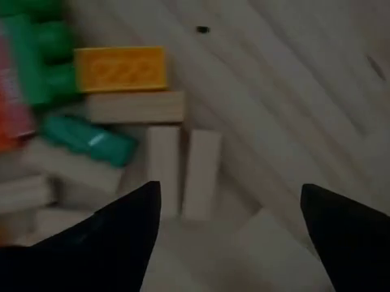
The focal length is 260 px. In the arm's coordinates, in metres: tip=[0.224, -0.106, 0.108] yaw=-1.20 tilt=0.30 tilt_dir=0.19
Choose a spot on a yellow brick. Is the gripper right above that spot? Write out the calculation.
Yellow brick: pixel (121, 68)
Where the gripper would land: (213, 161)
Error right in the picture ≈ -0.070 m
Error up in the picture ≈ 0.071 m
Picture right, in the arm's axes = (cos(yaw), sin(yaw)) = (cos(-1.20), sin(-1.20)) = (0.362, -0.932)
Picture up, in the arm's axes = (-sin(yaw), cos(yaw)) = (0.932, 0.362)
Move = error right · picture right + error up · picture up = -0.070 · (0.362, -0.932) + 0.071 · (0.932, 0.362) = (0.041, 0.091) m
New position = tip + move = (0.224, -0.106) + (0.041, 0.091) = (0.265, -0.015) m
Length of the move = √(0.041² + 0.091²) = 0.100 m
Lined up (within 0.02 m)? 0.100 ≥ 0.02, so no
